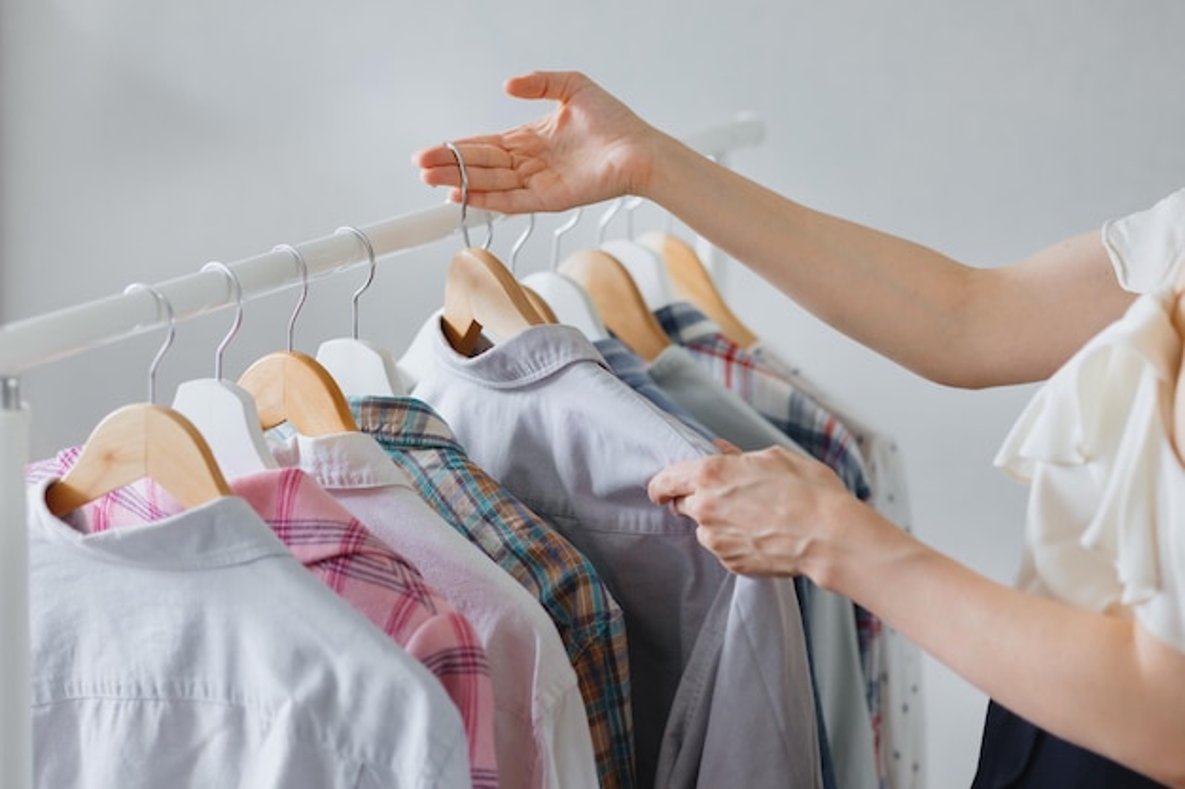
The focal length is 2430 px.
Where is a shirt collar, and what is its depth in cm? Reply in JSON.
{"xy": [167, 536], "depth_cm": 192.7}
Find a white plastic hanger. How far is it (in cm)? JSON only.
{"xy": [226, 407], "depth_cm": 205.7}
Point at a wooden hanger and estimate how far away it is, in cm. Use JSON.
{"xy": [141, 458], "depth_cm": 197.2}
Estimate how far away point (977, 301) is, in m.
2.48
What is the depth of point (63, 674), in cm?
200.8
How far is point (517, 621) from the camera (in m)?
2.05
